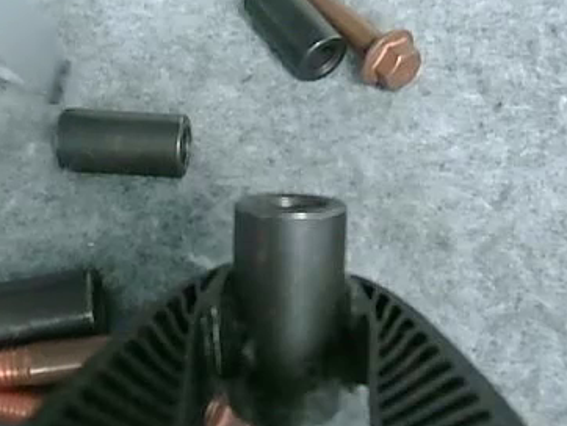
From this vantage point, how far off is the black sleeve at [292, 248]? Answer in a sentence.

The distance from the camera to the black sleeve at [292, 248] comes out to 11.4 centimeters.

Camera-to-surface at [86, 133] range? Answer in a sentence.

The estimated depth of the surface at [86, 133] from the camera is 18.9 centimeters.

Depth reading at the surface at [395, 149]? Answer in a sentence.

Along the camera's viewing axis, the surface at [395, 149] is 20.2 centimeters out.

